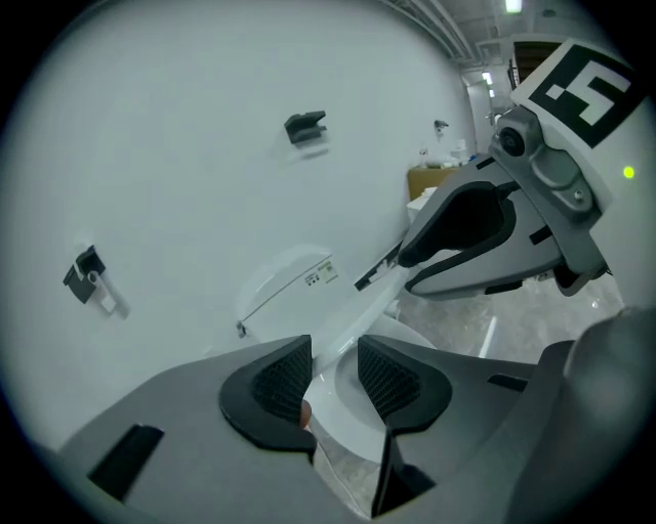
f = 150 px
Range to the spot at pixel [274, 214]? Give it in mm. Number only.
647
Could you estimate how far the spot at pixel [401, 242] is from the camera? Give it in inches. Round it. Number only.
51
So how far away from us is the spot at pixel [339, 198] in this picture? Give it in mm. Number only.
814
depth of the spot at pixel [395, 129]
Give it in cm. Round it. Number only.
89
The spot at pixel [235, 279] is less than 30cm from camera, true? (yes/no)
no
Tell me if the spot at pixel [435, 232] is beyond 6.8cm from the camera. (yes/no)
yes
